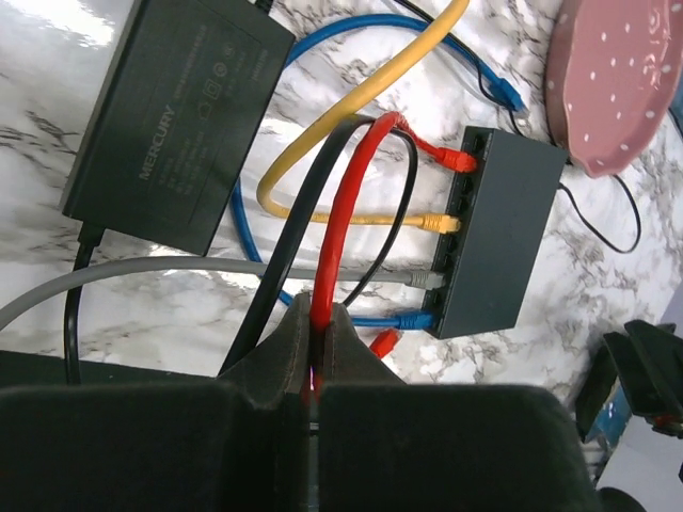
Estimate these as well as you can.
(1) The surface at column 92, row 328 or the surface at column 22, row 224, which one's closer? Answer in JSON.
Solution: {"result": "surface at column 22, row 224"}
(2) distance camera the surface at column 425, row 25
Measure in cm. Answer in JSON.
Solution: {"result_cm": 24.6}
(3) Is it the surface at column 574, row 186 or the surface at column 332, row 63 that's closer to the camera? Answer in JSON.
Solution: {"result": "surface at column 332, row 63"}
